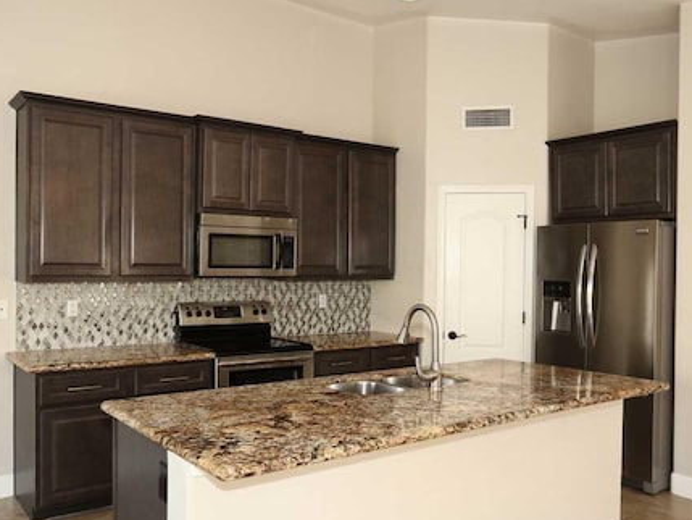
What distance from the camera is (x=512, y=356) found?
5.40 m

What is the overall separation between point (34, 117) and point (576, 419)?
11.0 ft

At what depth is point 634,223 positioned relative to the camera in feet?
15.4

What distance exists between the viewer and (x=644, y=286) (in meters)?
4.65

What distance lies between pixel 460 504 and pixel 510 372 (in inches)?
38.2

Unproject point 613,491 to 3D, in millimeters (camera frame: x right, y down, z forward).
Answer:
(1385, 1202, 3583)

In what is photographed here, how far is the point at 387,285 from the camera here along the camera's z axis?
5.77 metres

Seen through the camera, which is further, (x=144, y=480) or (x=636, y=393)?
(x=636, y=393)

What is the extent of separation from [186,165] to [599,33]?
3547mm

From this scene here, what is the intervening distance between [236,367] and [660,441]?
286 centimetres

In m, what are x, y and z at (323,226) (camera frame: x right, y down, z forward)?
(-0.18, -0.25, 5.22)

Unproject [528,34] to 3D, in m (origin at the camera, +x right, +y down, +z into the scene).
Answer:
(1.42, -1.76, 5.49)

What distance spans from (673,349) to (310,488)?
3.33m

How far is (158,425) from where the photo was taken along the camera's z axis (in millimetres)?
2209

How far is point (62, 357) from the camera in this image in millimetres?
3935

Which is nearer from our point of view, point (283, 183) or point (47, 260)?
point (47, 260)

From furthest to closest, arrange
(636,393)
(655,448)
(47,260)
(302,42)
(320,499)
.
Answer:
(302,42) > (655,448) > (47,260) > (636,393) > (320,499)

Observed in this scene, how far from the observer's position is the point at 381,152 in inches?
221

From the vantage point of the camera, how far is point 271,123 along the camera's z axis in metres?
5.31

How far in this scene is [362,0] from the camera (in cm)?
521

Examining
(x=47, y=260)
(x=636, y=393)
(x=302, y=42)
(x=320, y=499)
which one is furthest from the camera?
(x=302, y=42)

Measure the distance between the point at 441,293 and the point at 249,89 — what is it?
85.5 inches
